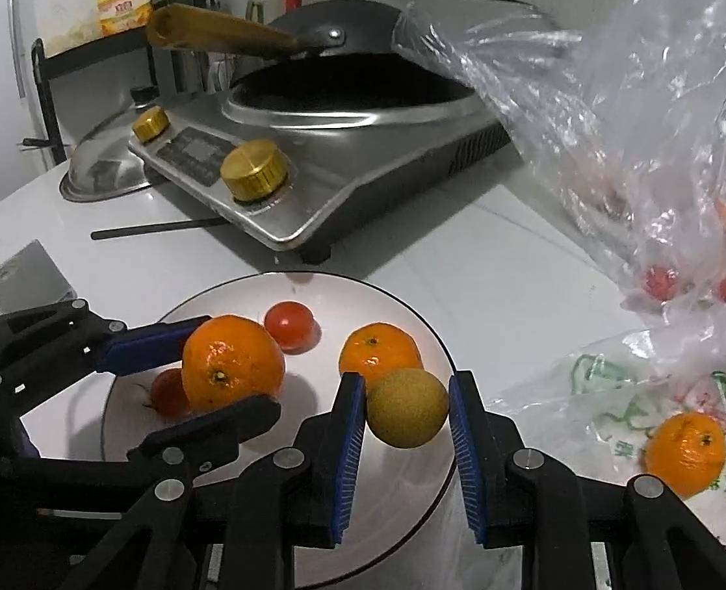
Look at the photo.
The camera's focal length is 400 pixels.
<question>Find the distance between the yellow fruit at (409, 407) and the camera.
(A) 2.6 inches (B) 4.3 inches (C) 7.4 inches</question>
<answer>B</answer>
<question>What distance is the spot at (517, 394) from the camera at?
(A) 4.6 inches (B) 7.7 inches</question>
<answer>B</answer>
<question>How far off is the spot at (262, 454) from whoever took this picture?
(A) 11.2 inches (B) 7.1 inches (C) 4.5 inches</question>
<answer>B</answer>
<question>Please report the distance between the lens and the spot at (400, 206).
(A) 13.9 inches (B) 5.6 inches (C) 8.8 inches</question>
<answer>A</answer>
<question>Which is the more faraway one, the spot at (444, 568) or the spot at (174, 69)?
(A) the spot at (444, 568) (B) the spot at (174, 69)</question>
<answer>B</answer>
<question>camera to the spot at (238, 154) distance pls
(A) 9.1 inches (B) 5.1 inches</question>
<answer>A</answer>
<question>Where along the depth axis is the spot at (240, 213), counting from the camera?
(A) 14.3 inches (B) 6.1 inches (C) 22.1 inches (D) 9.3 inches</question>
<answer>D</answer>
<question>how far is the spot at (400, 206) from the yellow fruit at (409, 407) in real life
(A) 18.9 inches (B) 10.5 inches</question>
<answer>B</answer>
